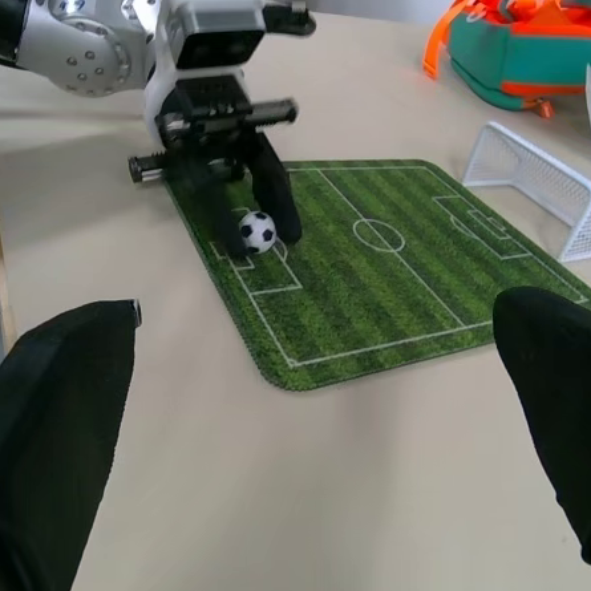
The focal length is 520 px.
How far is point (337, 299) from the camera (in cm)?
26.9
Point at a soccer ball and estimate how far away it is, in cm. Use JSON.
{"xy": [256, 225], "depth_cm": 27.4}
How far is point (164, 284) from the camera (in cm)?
25.4
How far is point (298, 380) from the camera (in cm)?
22.0
